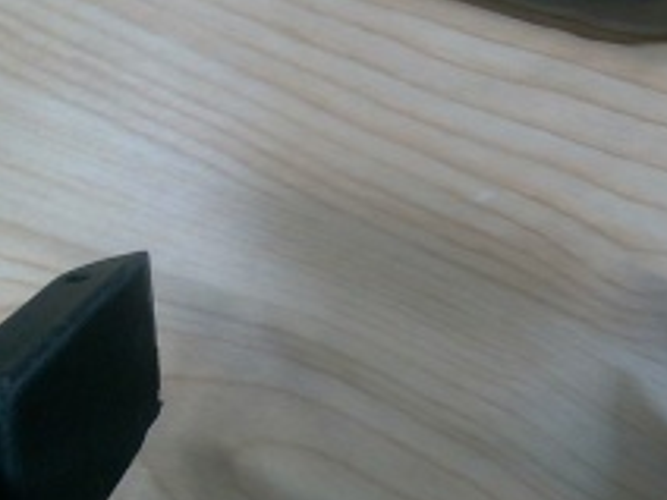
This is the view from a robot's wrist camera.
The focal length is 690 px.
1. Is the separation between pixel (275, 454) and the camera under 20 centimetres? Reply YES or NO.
YES
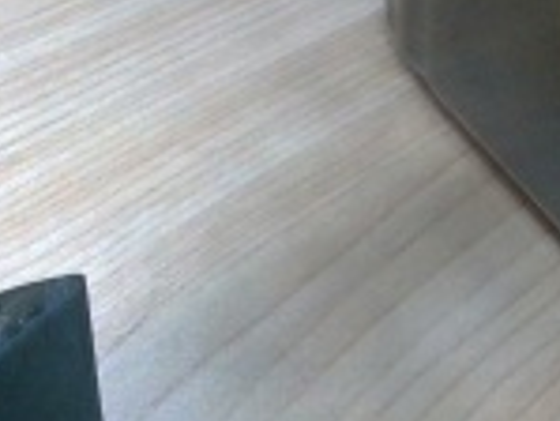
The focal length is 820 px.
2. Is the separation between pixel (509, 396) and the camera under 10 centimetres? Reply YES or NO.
NO
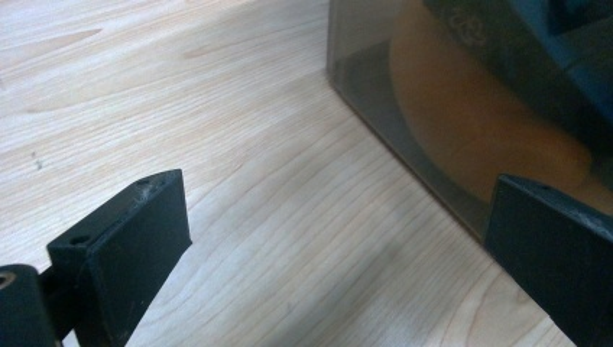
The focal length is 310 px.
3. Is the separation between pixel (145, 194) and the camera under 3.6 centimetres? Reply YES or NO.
NO
